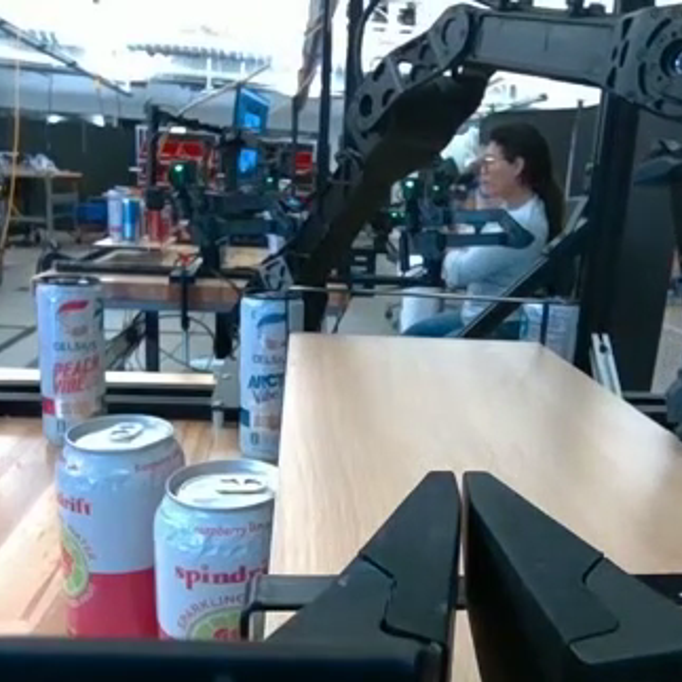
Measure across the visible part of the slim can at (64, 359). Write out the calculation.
Actual span ≈ 5.4 cm
Endpoints: (40, 360), (101, 358)
Span in pixels = √((101 − 40)² + (360 − 358)²) = 61 px
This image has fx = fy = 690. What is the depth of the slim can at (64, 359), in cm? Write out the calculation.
Depth = focal length × actual span / span in pixels = 690 × 5.4 / 61 = 61.1 cm
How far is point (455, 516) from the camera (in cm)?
8.7
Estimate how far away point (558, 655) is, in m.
0.061
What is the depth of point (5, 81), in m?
4.497
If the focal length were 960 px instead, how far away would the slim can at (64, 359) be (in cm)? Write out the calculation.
Depth = focal length × actual span / span in pixels = 960 × 5.4 / 61 = 85.0 cm
